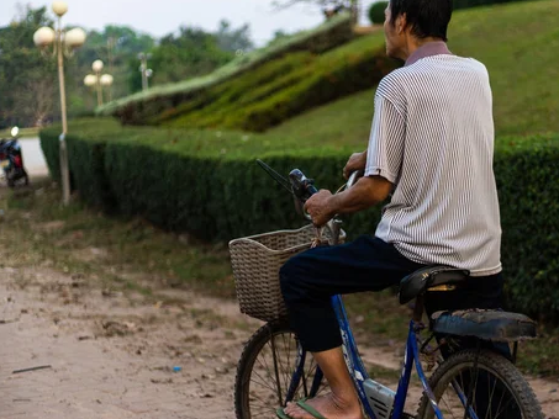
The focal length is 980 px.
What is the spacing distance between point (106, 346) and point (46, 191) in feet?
46.1

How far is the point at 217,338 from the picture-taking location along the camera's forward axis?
26.8 feet

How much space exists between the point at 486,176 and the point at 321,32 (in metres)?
25.9

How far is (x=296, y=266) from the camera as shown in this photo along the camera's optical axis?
3.65m

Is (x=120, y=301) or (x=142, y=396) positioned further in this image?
(x=120, y=301)

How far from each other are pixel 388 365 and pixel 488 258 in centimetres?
386

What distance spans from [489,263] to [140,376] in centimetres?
369

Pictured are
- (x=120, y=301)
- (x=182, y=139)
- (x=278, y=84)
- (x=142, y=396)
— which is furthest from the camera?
(x=278, y=84)

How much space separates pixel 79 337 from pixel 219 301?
2.37 meters

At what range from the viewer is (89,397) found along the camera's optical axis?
5991 millimetres

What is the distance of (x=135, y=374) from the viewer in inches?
263

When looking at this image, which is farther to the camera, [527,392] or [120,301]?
[120,301]

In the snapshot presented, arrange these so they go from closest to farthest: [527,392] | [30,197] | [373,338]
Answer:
[527,392] < [373,338] < [30,197]

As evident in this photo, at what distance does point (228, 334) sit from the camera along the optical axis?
8.30 meters

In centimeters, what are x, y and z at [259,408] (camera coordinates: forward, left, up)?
(472, 9, -96)

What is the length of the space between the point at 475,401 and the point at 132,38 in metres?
56.0

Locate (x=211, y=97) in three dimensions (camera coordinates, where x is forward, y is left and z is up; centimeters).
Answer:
(2565, 177, 291)

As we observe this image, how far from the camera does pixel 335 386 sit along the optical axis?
3.80m

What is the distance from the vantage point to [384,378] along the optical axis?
657cm

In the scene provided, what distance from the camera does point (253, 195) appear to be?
10983 millimetres

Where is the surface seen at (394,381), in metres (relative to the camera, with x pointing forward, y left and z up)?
(6.56, -0.76, -1.15)

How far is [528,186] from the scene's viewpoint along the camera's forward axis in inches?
285

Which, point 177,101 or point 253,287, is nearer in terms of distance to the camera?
point 253,287
